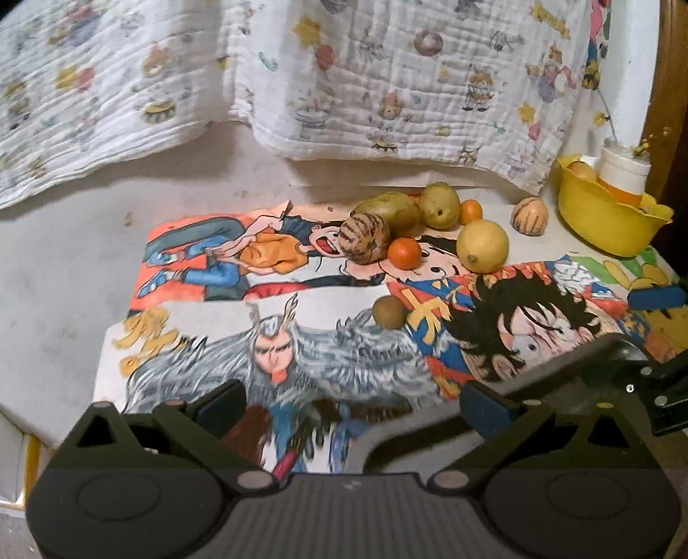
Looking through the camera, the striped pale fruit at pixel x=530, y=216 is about 15 inches away.
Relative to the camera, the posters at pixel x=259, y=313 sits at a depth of 10 inches.
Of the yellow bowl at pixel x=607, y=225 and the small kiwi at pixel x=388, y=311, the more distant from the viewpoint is the yellow bowl.
